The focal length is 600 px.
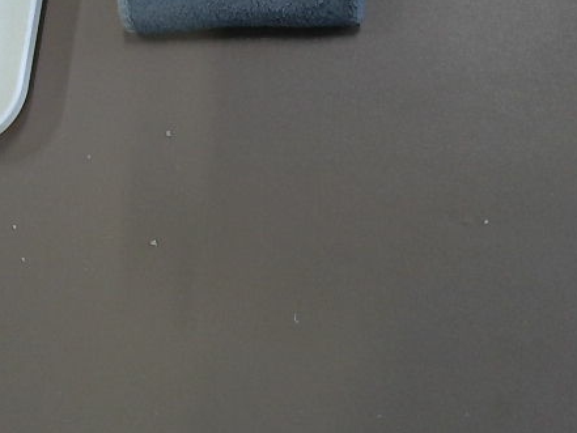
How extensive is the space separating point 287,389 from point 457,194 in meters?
0.115

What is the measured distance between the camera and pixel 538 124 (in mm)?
268

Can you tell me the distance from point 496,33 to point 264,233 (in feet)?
0.454

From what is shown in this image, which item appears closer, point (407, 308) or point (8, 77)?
point (407, 308)

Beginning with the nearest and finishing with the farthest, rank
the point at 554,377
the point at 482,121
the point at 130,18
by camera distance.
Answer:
1. the point at 554,377
2. the point at 482,121
3. the point at 130,18

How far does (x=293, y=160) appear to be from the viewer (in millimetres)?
288

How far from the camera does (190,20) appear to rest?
0.300m

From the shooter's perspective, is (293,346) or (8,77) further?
(8,77)

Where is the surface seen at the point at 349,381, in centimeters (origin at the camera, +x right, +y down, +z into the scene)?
(2.7, 7.2, 26.7)

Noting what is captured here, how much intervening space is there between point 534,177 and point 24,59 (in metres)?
0.259

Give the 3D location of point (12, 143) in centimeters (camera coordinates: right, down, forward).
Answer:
(-15.0, -4.0, 32.1)

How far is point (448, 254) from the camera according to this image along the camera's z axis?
0.267 meters

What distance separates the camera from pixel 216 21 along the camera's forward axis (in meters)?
0.298

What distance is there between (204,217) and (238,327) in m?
0.055

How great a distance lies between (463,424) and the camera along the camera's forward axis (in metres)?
0.256

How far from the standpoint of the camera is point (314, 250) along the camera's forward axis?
0.916 ft

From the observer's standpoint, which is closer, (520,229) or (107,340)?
(520,229)

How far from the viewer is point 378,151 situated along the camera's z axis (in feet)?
0.919

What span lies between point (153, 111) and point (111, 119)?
0.024 meters

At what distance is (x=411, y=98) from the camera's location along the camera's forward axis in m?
0.281

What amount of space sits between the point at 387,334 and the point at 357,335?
0.51 inches

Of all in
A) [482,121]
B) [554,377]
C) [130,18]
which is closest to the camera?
[554,377]

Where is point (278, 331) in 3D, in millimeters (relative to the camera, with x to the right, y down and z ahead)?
(-5, 53, 277)
